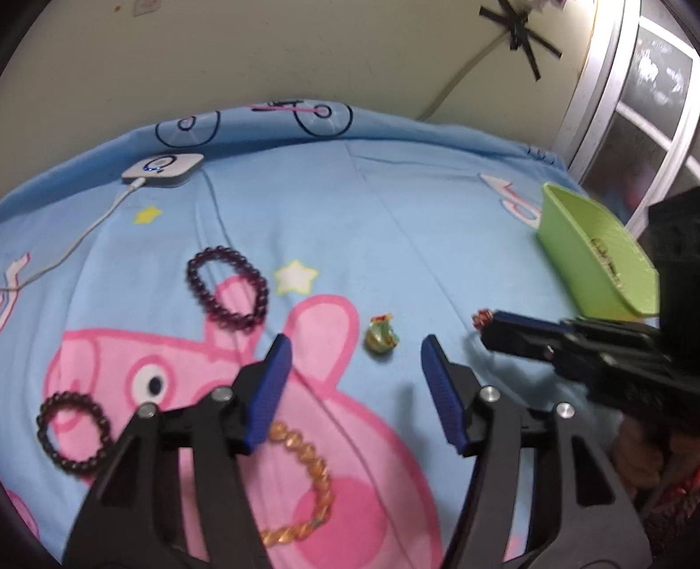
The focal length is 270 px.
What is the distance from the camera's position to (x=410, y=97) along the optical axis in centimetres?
30.6

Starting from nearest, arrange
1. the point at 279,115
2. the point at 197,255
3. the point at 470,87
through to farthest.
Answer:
1. the point at 197,255
2. the point at 279,115
3. the point at 470,87

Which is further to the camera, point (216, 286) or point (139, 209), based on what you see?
point (139, 209)

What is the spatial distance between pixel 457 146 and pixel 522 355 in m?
0.32

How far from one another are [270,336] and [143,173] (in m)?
0.24

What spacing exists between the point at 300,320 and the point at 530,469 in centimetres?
15.9

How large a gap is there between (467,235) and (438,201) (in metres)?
0.05

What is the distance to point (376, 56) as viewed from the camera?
0.813ft

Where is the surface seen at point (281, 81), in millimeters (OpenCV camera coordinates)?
(-81, -233, 244)

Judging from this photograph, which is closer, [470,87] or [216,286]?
[216,286]

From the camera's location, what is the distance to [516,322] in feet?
0.40

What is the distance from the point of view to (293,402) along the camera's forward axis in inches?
4.64

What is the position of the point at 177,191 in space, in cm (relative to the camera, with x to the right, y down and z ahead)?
(-16.2, -8.6, 20.8)

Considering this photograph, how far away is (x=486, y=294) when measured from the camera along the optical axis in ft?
0.59

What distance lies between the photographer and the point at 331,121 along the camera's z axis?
0.27 meters

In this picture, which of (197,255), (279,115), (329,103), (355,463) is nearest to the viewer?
(355,463)

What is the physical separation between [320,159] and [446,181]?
0.465 feet

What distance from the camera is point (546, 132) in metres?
0.41

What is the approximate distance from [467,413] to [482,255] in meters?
0.17

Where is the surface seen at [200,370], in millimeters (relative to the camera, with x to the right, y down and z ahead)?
(-76, 44, 119)

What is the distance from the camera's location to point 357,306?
0.520 ft

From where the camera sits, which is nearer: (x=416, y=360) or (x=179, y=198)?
(x=416, y=360)

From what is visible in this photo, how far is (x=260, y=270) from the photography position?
16.5 centimetres
